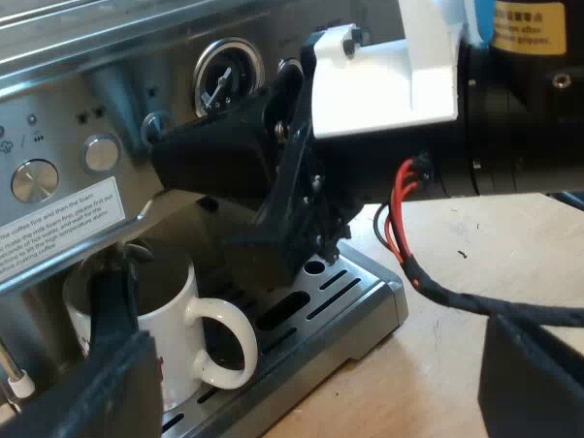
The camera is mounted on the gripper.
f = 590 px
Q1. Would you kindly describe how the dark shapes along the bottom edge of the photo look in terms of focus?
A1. Blurry and out of focus

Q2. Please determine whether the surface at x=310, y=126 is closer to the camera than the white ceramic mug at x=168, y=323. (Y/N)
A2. Y

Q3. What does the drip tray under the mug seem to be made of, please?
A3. It seems to be made of metal.

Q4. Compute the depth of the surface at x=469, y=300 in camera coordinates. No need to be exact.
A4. 195 mm

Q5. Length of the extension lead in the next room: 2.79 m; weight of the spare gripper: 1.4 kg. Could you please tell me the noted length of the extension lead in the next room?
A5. 2.79 m

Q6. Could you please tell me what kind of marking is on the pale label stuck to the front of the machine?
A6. Lines of printed text

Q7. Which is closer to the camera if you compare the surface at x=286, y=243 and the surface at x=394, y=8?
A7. the surface at x=286, y=243

